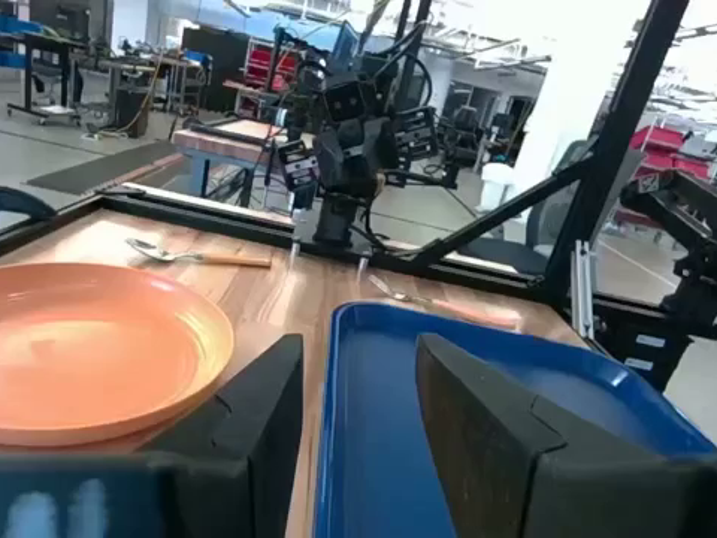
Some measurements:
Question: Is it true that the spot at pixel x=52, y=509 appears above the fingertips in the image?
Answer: No.

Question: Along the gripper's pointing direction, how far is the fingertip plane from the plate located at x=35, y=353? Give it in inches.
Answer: About 9.7 in.

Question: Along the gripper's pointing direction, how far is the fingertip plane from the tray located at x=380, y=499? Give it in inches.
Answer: About 6.1 in.

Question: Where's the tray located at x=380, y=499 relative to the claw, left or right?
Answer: Should be right.

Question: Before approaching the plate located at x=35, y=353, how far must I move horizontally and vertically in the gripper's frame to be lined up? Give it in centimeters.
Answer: You'd move 24.3 cm to the left and 13.8 cm down.

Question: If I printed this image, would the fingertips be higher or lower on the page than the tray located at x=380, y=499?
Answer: In the image, the fingertips appear higher than the tray located at x=380, y=499.

